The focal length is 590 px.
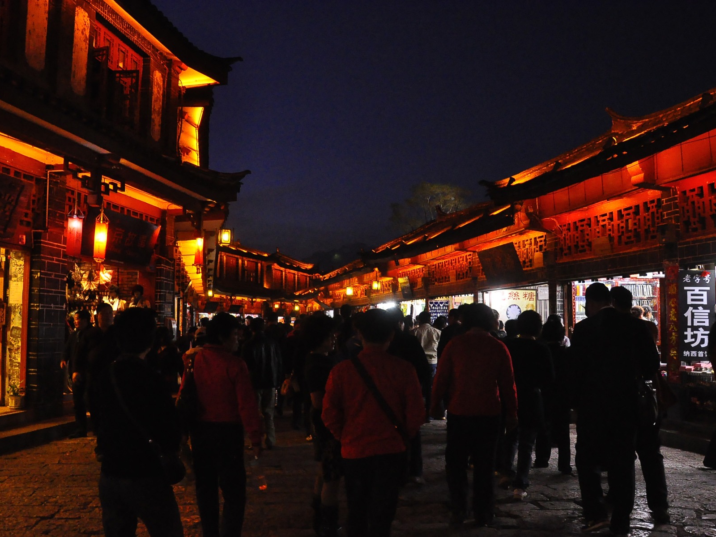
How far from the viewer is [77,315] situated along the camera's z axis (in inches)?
420

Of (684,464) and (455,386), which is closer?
(455,386)

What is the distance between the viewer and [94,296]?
1385cm

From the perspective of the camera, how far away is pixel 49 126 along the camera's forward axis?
1000 centimetres

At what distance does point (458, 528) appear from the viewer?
5.61m

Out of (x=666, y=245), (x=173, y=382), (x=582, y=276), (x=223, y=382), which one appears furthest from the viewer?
(x=582, y=276)

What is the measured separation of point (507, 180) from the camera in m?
18.1

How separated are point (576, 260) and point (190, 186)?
9.48 metres

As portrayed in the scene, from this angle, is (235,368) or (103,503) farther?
(235,368)

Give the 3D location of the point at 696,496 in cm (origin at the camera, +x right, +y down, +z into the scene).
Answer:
(387, 261, 685)

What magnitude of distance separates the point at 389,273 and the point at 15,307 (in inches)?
641

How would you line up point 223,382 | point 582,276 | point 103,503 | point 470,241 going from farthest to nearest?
point 470,241
point 582,276
point 223,382
point 103,503

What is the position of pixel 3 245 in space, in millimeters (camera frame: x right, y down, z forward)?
(-6403, -407, 10413)

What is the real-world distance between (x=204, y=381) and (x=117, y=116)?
10.5 meters

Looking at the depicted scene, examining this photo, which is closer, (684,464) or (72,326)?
(684,464)

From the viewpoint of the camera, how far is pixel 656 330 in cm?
792

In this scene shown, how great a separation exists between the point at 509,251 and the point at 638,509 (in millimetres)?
9830

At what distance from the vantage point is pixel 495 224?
1487 centimetres

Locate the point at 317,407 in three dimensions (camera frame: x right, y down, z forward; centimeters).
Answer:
(-37, 126, 531)

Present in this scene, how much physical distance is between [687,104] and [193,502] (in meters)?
11.0

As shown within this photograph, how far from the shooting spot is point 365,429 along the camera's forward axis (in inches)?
158

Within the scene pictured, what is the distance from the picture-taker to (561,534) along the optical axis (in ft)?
18.2

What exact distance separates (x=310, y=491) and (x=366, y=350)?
365 cm
